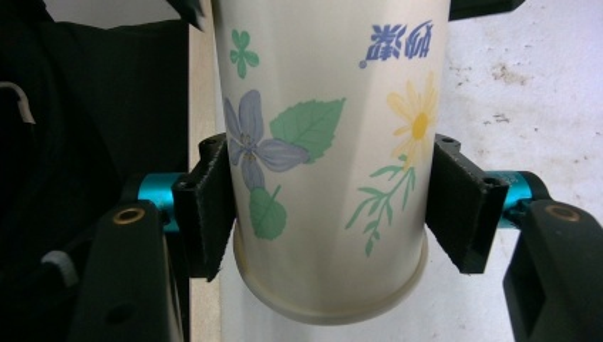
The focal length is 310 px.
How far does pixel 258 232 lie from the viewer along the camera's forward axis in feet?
0.274

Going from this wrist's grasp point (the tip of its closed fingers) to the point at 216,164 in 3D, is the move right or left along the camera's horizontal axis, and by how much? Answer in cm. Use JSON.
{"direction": "left", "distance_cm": 3.2}

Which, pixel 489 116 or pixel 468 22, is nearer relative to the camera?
pixel 489 116

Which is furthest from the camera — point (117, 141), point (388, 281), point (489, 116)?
point (117, 141)

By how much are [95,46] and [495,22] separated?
13.07 inches

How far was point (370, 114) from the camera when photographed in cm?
6.6

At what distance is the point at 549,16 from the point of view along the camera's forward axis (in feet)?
0.668

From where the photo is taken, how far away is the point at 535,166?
171mm

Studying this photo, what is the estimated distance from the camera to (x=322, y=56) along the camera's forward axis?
62 millimetres

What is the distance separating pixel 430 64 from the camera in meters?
0.069

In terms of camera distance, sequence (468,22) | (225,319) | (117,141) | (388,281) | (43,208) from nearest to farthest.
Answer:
(388,281)
(225,319)
(468,22)
(43,208)
(117,141)

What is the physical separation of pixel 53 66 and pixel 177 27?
0.114m

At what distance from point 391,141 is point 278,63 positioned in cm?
3.0

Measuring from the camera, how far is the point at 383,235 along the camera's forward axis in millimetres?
80

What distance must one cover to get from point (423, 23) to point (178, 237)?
0.237 feet

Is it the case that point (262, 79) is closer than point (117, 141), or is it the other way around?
point (262, 79)

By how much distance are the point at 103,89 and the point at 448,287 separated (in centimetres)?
31.0

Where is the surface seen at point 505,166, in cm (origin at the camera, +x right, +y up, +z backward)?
(11.3, 0.2, -16.9)

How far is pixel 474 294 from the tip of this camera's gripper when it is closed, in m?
0.099

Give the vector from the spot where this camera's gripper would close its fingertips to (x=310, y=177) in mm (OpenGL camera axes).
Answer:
(-7, 5, 41)

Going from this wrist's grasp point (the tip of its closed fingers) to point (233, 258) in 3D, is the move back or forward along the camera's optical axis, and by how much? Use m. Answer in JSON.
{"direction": "forward", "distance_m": 0.035}

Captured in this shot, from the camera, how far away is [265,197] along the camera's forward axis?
7.7 cm

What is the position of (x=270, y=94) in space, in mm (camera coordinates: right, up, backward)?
(-7, 16, -67)

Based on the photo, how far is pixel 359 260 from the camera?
0.080 m

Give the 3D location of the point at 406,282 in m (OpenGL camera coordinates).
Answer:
(0.031, -0.033, -0.091)

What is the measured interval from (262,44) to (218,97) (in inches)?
4.51
